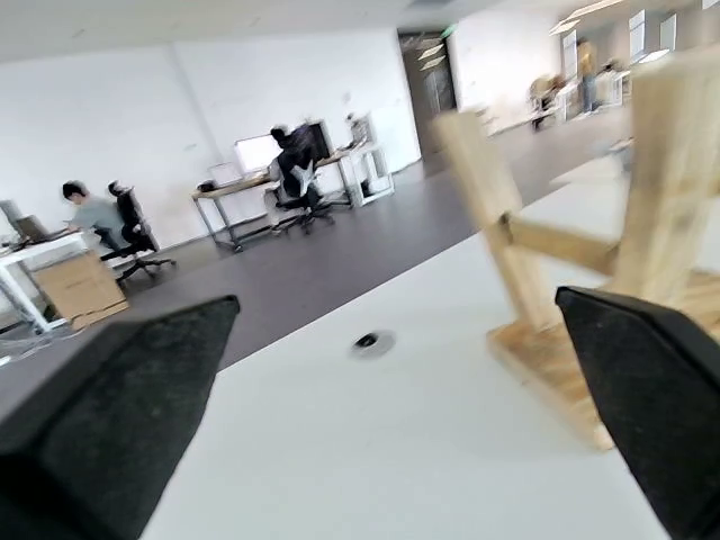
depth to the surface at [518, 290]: 12.5 inches.
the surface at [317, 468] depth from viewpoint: 10.9 inches.
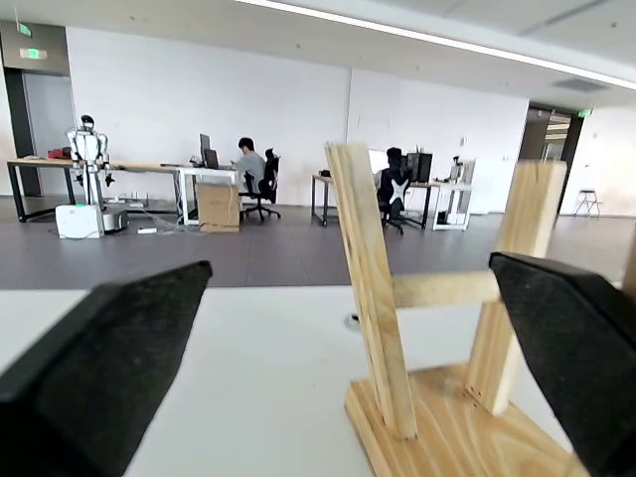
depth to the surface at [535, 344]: 3.0 inches.
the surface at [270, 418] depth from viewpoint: 10.1 inches.
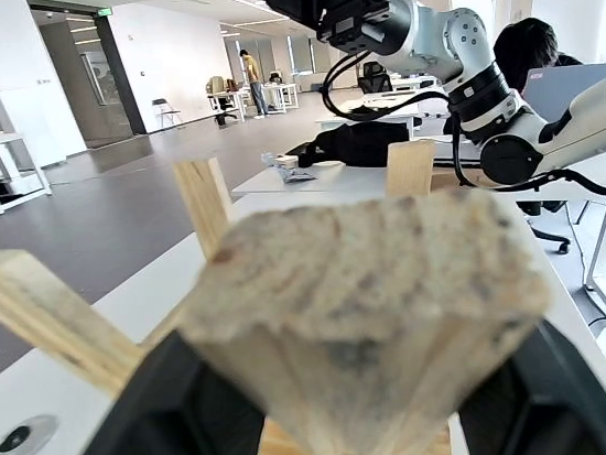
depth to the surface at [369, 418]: 2.6 inches.
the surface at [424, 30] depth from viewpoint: 13.0 inches.
